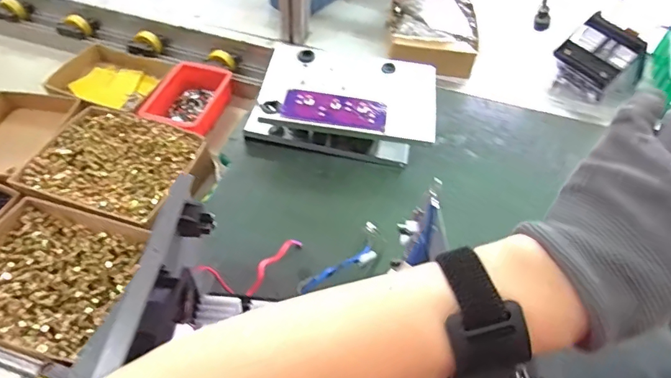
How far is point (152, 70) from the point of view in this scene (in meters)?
0.854

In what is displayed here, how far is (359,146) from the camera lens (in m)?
0.627

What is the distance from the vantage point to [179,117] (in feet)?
2.594

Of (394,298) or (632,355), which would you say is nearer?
(394,298)

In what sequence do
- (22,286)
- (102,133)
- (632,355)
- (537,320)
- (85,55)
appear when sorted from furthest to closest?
(85,55), (102,133), (22,286), (632,355), (537,320)

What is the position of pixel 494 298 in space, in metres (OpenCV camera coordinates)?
(0.074, 0.050, 0.213)

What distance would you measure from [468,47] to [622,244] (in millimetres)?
592

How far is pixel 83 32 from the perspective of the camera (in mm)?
888

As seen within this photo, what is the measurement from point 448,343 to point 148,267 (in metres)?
0.242

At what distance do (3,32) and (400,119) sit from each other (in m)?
0.840

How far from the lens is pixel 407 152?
629mm

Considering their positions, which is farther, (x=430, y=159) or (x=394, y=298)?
(x=430, y=159)

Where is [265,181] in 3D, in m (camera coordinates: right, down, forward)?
(-0.090, -0.010, 0.602)

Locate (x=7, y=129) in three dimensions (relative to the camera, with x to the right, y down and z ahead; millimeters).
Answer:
(-547, -99, 786)

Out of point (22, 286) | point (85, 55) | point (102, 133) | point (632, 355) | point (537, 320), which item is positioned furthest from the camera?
point (85, 55)

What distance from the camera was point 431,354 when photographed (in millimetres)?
216

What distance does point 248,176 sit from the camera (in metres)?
0.599

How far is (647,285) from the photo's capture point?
209 millimetres

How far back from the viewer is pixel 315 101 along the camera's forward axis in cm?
61.2

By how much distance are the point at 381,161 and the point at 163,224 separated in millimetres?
322

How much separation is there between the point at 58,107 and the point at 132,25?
21.1cm

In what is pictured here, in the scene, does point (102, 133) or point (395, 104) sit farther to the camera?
point (102, 133)

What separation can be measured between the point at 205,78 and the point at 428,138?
45.2 cm
